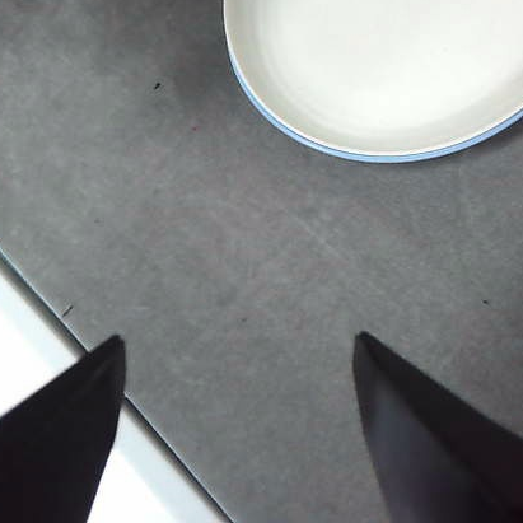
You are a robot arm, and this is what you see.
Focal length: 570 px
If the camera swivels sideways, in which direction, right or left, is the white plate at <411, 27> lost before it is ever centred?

left

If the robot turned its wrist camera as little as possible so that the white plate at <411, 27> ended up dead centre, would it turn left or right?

right

